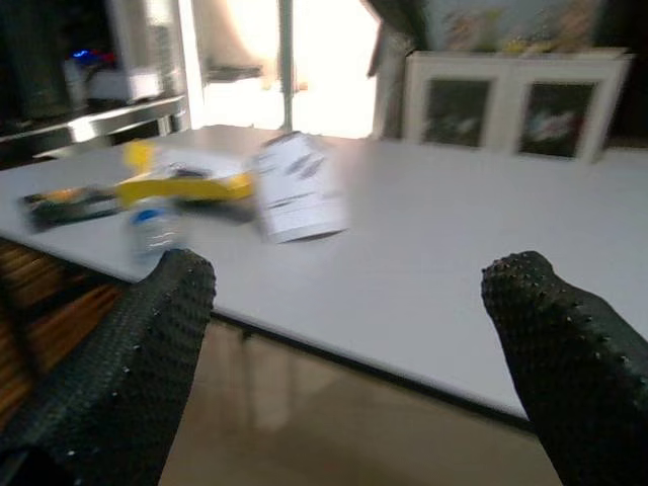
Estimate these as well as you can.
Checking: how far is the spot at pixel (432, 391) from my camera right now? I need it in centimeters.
That's 25.9 centimeters.
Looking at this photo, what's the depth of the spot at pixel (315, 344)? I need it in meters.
Estimated at 0.297 meters.
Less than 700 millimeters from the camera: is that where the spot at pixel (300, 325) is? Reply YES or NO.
YES
